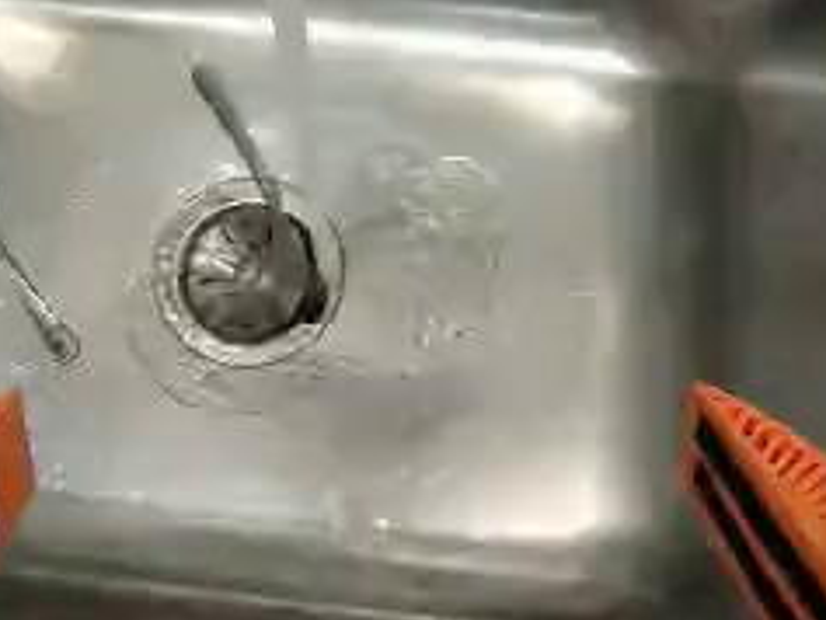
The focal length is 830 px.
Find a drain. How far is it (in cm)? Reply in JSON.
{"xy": [242, 273], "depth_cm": 50.0}
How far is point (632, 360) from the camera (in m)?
0.463
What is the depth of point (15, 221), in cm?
50.1
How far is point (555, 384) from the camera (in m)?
0.469
